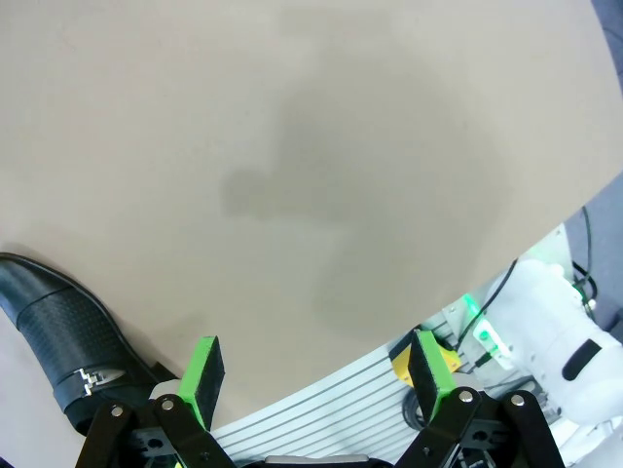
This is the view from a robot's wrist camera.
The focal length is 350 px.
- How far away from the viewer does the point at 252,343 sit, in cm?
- About 33.0 cm from the camera.
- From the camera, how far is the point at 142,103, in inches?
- 9.1 in.
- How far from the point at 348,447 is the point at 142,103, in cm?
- Approximately 69.6 cm.
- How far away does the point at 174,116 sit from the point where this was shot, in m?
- That's 0.238 m.
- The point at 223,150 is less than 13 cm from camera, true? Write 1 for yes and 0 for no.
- 0
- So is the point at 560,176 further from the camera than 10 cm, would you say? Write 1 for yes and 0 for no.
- 1
